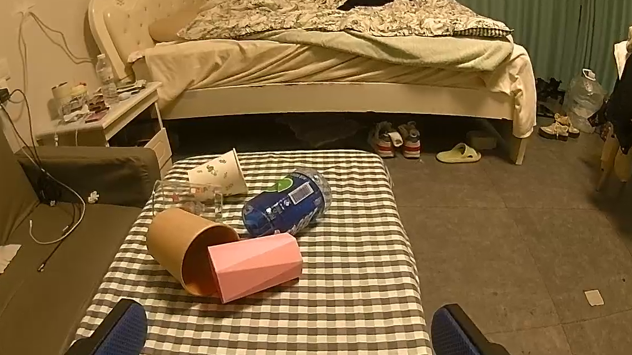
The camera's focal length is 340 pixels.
Estimate the blue bottle's real width, not how big it looks in the image. No need to be exact.
7 centimeters.
what length is the blue bottle
No need to be exact.
12 centimeters.
What is the depth value of the blue bottle? No need to be exact.
42 centimeters.
What's the straight distance from the brown paper cup at column 178, row 239 over to the blue bottle at column 292, row 204? No need to be exact.
15 centimeters.
